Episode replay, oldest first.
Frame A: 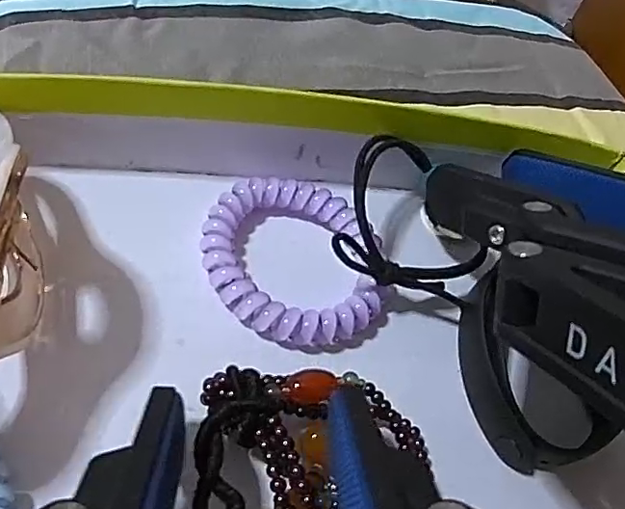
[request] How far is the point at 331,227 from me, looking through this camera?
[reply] Approximately 17.3 cm
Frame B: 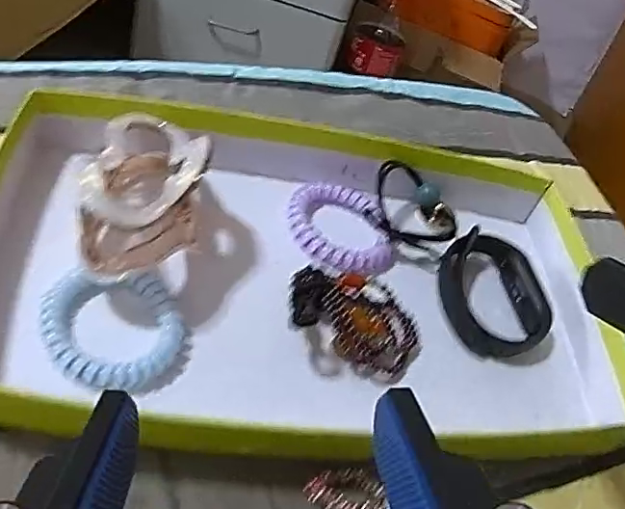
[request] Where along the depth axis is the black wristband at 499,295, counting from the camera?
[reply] Approximately 28.5 cm
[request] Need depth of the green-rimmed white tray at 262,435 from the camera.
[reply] Approximately 17.6 cm
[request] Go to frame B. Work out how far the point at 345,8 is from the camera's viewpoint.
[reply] Approximately 94.4 cm
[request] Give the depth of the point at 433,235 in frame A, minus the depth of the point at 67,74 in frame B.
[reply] -11.7 cm
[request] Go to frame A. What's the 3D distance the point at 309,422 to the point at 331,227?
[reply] Approximately 6.3 cm
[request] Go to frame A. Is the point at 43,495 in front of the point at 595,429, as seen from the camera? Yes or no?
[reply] Yes
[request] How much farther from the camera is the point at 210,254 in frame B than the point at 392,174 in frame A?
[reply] 5.9 cm
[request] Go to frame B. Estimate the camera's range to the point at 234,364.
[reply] Approximately 21.7 cm
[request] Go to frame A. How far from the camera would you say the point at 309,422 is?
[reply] Approximately 13.1 cm
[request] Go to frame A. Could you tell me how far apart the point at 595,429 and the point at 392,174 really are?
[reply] Approximately 10.2 cm
